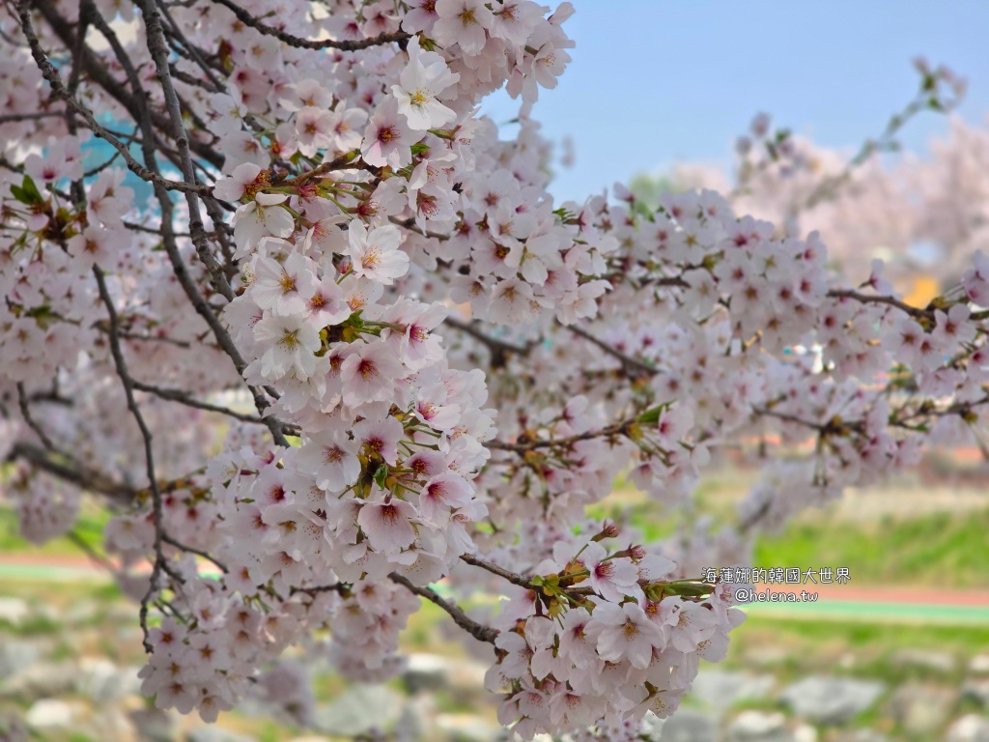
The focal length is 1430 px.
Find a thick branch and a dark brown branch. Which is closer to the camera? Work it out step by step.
Thick branch: at (450, 610), depth: about 80.3 cm
Dark brown branch: at (150, 458), depth: about 94.1 cm
Comparison: 80.3 < 94.1
Answer: thick branch
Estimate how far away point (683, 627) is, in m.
0.73
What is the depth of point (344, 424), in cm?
68.8
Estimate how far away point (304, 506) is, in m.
0.71
